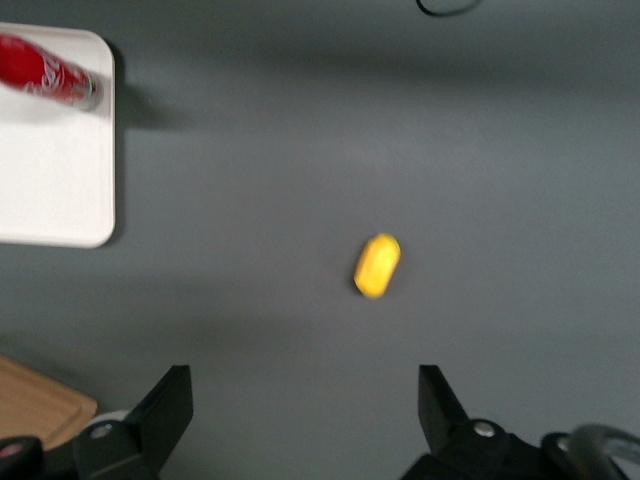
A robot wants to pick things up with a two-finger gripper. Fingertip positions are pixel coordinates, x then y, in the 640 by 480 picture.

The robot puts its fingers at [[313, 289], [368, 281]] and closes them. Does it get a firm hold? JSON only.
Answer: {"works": false, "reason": "finger_hits_object"}

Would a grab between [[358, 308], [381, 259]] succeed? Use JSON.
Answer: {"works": false, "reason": "finger_hits_object"}

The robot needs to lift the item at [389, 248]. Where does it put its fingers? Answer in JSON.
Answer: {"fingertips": [[353, 255], [395, 271]]}

